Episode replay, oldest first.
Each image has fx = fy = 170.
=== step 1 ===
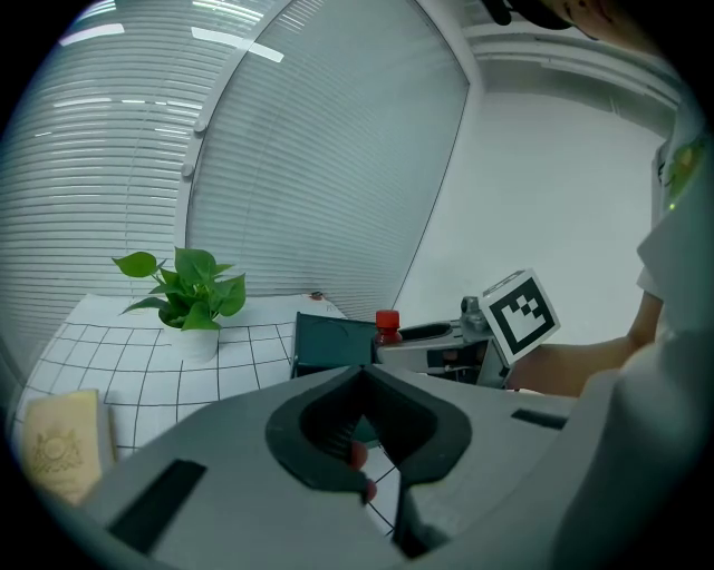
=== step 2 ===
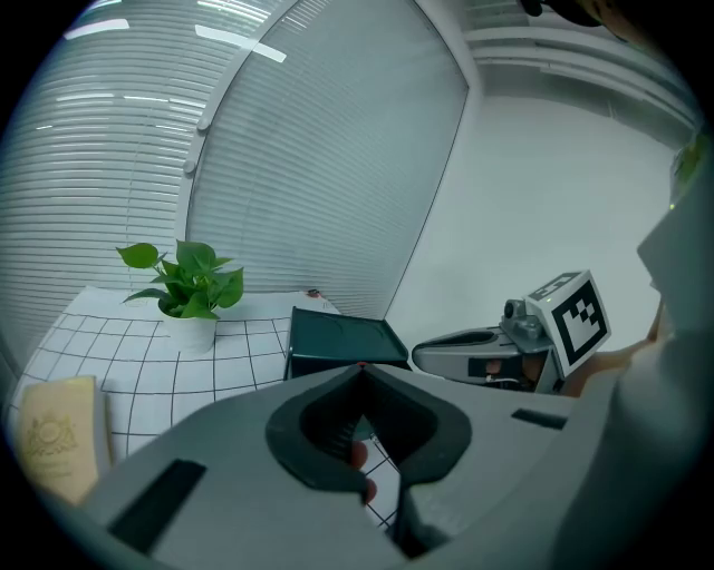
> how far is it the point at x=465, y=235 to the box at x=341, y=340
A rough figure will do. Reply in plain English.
Around 0.87 metres.
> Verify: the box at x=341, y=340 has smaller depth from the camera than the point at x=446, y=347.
No.
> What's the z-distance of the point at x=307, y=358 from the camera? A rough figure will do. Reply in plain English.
Looks like 0.26 metres.
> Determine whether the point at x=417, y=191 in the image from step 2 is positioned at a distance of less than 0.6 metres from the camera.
No.
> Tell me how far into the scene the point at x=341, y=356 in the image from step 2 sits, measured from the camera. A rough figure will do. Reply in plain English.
About 0.29 metres.
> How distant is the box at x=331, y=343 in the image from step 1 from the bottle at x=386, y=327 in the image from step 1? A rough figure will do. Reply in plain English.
Best guess: 0.16 metres.
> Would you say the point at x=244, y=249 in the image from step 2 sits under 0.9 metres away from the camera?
Yes.
